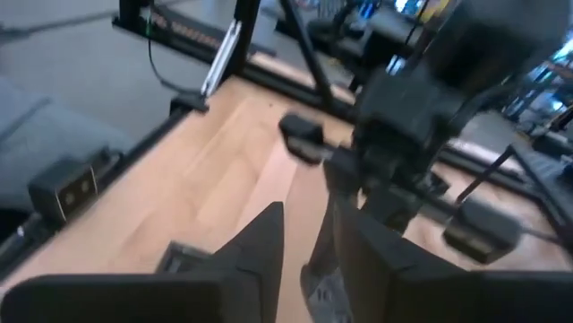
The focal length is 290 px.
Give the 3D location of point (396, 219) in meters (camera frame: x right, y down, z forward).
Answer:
(0.077, 0.038, 0.198)

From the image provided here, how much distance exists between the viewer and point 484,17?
0.160 metres

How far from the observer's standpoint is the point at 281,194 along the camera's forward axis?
0.408 metres

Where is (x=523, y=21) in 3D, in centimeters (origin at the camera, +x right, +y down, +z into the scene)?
(13.0, -7.7, 15.6)

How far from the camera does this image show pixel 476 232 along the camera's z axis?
7.03 inches

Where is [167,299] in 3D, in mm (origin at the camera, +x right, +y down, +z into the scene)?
(-14, 16, 35)

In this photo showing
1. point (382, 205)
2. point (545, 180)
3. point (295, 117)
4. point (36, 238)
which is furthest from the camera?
point (545, 180)

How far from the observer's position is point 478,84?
0.186 m

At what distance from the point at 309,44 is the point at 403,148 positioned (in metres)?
0.432

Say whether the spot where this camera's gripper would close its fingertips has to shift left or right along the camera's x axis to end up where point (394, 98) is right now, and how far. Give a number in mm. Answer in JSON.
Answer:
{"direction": "right", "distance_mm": 55}

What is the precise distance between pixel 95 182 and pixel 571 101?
201.97 inches

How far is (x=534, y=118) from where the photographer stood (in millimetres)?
3777

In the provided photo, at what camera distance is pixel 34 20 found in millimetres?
2111

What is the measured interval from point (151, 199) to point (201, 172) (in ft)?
0.251

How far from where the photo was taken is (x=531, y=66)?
16.6 cm

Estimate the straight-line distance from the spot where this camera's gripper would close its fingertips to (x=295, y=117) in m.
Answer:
0.142

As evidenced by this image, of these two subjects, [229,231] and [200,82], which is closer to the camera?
[229,231]

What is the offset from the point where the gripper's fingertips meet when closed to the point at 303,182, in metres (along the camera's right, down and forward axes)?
(0.020, 0.010, 0.335)

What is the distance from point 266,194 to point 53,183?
0.762 ft

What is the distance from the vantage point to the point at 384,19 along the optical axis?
0.925 m

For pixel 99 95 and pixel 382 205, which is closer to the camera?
pixel 382 205

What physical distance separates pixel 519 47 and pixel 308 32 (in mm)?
462

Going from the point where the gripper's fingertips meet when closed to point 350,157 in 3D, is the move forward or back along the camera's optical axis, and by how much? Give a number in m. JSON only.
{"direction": "forward", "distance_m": 0.108}

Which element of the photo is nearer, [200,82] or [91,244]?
[91,244]

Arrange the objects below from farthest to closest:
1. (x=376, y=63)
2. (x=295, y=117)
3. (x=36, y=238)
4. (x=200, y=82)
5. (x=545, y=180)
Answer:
1. (x=376, y=63)
2. (x=200, y=82)
3. (x=545, y=180)
4. (x=36, y=238)
5. (x=295, y=117)

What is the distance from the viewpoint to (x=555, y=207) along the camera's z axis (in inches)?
13.99

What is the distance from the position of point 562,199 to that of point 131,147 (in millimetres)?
555
